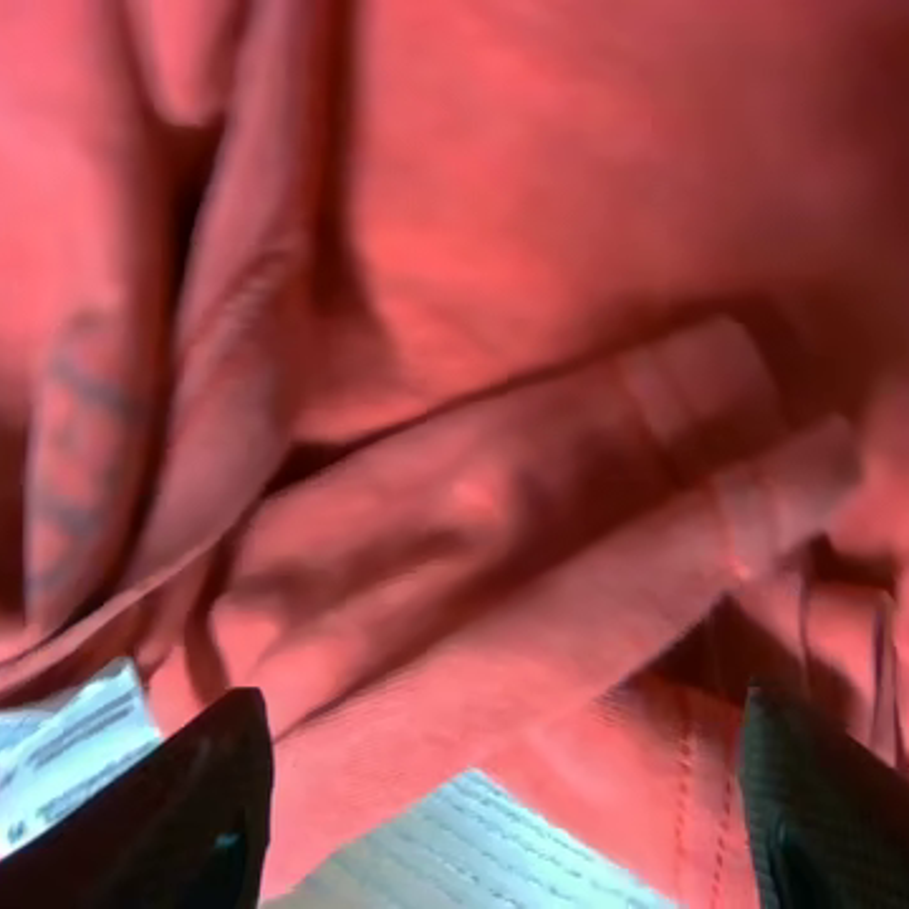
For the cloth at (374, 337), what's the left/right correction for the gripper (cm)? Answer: Left: 2.4 centimetres
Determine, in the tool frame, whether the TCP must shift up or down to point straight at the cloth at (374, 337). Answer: Up
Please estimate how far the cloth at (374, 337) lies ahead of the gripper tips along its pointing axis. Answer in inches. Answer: 3.0 inches
